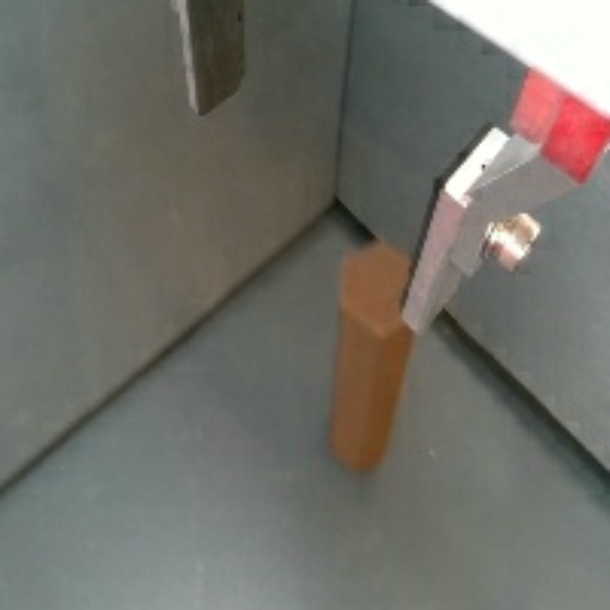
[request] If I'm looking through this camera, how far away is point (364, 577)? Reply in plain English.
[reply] About 23.2 cm from the camera.
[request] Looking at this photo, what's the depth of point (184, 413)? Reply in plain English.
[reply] That's 26.8 cm.
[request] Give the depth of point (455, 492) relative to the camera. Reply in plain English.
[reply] The depth is 25.1 cm.
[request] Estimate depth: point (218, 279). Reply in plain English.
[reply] Depth: 29.1 cm.
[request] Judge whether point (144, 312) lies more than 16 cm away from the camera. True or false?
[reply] true
